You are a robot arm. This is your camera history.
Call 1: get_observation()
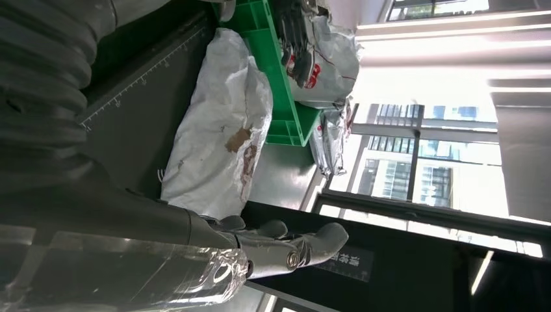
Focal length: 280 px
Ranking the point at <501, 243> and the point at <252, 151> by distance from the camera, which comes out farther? the point at <501, 243>
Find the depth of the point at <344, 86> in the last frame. 74.7 cm
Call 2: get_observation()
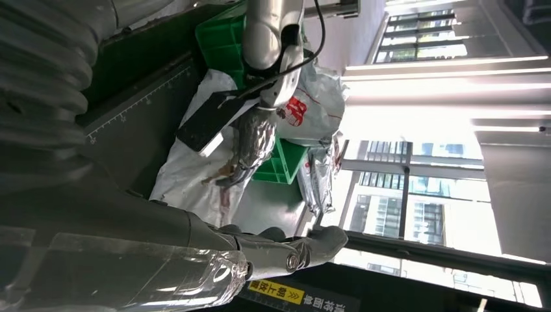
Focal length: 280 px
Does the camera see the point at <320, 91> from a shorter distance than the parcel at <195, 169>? no
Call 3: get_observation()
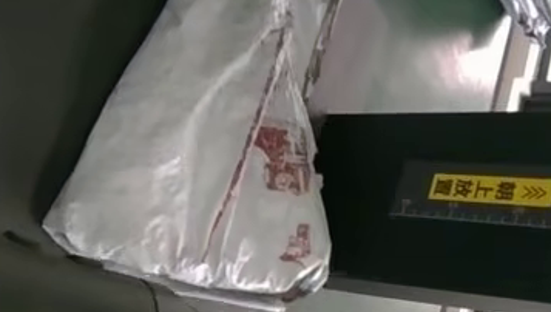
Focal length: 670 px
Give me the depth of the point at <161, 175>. 40.5 cm
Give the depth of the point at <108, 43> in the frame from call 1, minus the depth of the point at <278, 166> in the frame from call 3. -11.7 cm
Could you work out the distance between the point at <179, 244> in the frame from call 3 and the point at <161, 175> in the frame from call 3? 4.5 cm
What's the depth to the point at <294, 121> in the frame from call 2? 77.6 cm
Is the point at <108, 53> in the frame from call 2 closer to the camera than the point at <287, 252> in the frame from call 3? yes
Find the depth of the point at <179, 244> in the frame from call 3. 41.5 cm
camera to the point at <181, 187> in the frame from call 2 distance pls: 44.0 cm
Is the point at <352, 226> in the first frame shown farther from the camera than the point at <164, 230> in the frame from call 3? yes
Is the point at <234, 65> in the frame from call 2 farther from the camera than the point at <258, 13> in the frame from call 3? yes
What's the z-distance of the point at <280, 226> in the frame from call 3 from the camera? 47.8 cm
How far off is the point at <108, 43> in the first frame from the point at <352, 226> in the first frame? 45.1 cm
